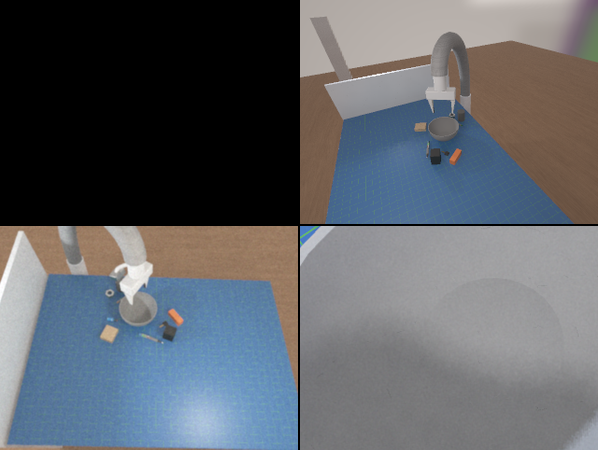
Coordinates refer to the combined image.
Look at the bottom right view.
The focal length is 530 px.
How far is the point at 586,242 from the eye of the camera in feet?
0.741

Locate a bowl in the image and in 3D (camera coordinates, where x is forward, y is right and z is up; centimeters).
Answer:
[500, 379], at (26.8, 2.6, -2.1)

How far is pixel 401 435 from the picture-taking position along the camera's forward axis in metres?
0.264

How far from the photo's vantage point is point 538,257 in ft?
0.804

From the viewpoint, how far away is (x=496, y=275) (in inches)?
9.93
